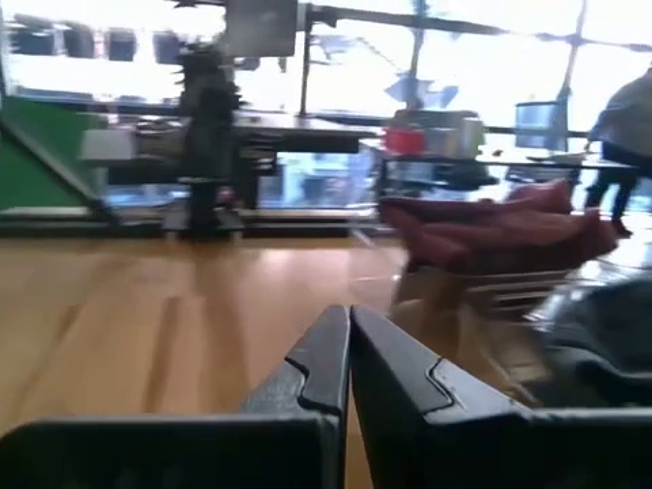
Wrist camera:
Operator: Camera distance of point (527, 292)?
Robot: Point (527, 292) sits about 39.9 centimeters away.
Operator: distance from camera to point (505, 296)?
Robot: 39.3 centimeters or so.
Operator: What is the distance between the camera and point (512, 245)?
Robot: It's 37.7 centimeters away.
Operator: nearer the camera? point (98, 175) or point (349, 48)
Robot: The closer one is point (98, 175).
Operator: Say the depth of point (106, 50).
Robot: The depth is 309.1 centimeters.
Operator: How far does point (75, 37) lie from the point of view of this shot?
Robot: Estimated at 303.0 centimeters.
